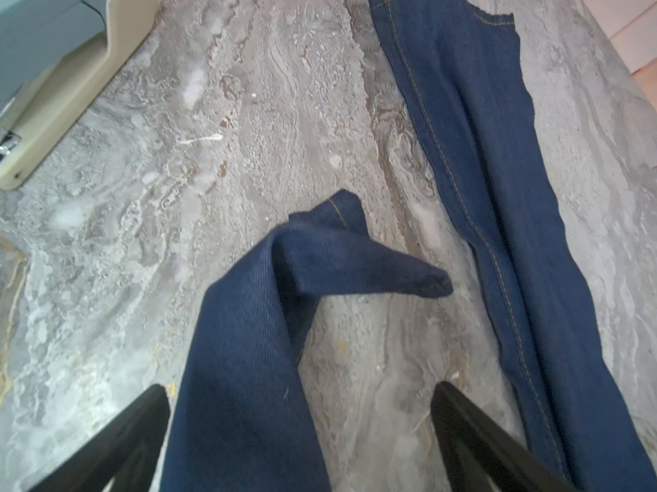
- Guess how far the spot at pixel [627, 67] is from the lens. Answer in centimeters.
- Roughly 33.1 centimeters.
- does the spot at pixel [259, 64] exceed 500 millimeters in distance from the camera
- No
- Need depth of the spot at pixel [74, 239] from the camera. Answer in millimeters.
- Somewhere near 142 millimeters.
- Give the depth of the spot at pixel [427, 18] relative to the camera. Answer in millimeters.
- The camera is 259 millimeters from the spot at pixel [427, 18].
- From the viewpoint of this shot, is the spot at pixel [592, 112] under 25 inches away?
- Yes
